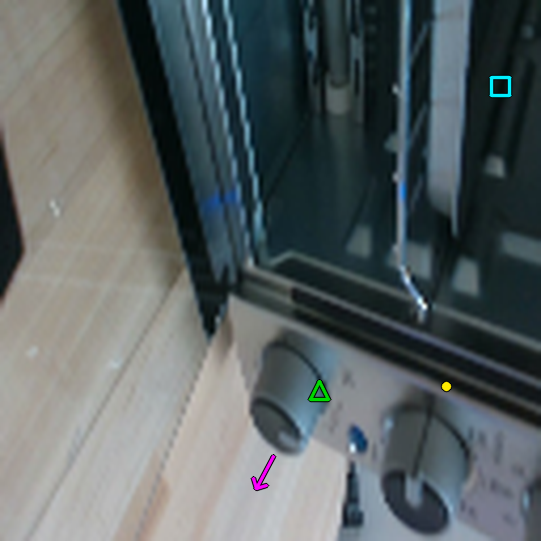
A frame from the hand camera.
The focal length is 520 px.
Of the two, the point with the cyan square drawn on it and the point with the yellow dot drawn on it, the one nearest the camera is the point with the yellow dot drawn on it.
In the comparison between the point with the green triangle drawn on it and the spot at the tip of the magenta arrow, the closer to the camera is the point with the green triangle drawn on it.
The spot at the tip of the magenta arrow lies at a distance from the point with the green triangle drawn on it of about 16.4 centimetres.
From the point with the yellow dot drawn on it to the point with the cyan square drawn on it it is 13.1 centimetres.
